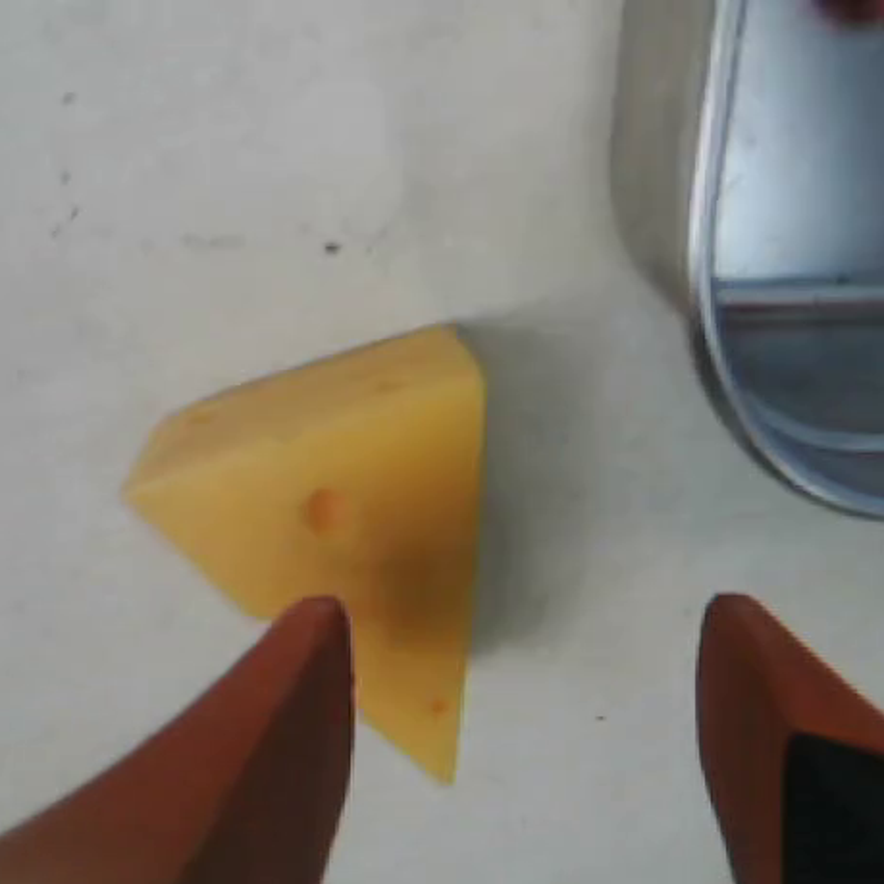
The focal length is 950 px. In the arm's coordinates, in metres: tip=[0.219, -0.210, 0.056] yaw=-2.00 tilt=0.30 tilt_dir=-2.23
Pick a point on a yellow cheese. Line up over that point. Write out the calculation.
Yellow cheese: at (336, 509)
Where the gripper would land: (478, 566)
Error right in the image ≈ -0.020 m
Error up in the image ≈ 0.013 m
Image right, in the arm's axes = (cos(yaw), sin(yaw)) = (cos(-2.00), sin(-2.00)) = (-0.416, -0.909)
Image up, in the arm's axes = (-sin(yaw), cos(yaw)) = (0.909, -0.416)
Move = error right * image right + error up * image up = -0.020 * (-0.416, -0.909) + 0.013 * (0.909, -0.416) = (0.020, 0.013) m
Target = tip + move = (0.219, -0.210) + (0.020, 0.013) = (0.239, -0.197) m
Length of the move = sqrt(0.020^2 + 0.013^2) = 0.024 m
Already lined up (within 0.02 m)? 0.024 >= 0.02, so no
